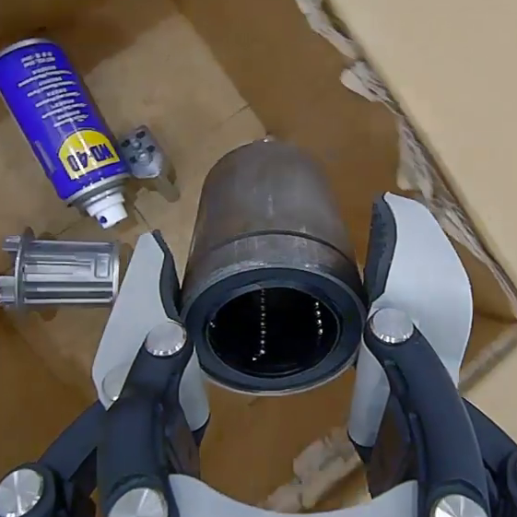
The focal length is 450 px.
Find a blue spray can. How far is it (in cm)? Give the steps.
Position in the image: (59, 122)
Edges: (16, 43), (116, 223)
Size in pixels = √((116 − 16)² + (223 − 43)²) = 206 px
Actual size ≈ 12.0 cm
Depth = focal length × actual size ÷ size in pixels = 450 × 12.0 ÷ 206 = 26.2 cm
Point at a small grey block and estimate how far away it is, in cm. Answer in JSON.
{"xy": [143, 148], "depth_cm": 29.7}
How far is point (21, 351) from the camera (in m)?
0.274
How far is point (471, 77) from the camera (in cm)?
20.3
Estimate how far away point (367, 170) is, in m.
0.244
